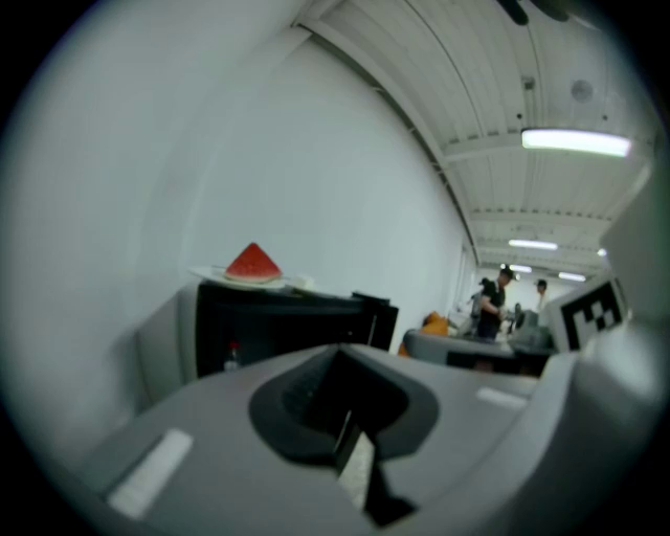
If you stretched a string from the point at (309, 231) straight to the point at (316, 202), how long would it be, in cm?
14.6
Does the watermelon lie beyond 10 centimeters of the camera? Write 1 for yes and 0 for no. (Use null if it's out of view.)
1
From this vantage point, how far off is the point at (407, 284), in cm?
133.3
